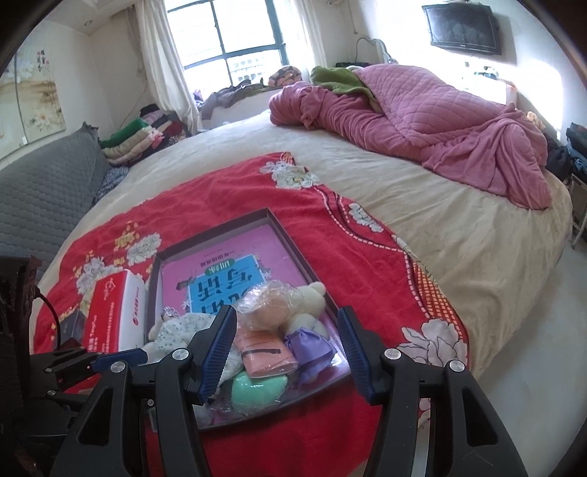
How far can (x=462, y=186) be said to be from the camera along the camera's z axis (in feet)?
1.29

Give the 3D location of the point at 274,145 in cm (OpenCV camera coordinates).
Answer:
(-5.5, -40.3, 79.8)

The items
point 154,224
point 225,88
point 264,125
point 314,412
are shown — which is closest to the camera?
point 314,412

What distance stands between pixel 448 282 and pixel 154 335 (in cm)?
36.4

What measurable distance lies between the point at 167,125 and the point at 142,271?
227.3 cm

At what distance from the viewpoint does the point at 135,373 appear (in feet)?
0.21

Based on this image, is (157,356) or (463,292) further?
(463,292)

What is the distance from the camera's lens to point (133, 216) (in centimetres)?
57.6

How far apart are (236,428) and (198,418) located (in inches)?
1.47

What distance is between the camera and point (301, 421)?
16.6 centimetres

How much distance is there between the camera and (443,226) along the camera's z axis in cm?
31.3

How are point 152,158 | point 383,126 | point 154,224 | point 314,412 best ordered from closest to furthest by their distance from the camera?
point 314,412 < point 154,224 < point 383,126 < point 152,158

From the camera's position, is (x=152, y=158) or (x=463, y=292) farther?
(x=152, y=158)

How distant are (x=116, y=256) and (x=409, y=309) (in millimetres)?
626

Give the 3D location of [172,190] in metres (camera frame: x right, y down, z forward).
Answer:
(-0.366, -0.190, 0.628)

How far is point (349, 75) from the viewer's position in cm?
78.5

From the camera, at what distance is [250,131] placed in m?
1.12

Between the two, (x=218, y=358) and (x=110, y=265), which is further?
(x=110, y=265)

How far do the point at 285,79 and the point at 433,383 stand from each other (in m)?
3.23

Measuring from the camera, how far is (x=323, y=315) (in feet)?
0.77

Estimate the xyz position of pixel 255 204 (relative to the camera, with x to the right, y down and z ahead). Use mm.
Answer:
(-69, -97, 456)

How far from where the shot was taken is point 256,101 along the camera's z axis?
241.0 centimetres

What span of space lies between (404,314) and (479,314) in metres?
0.11
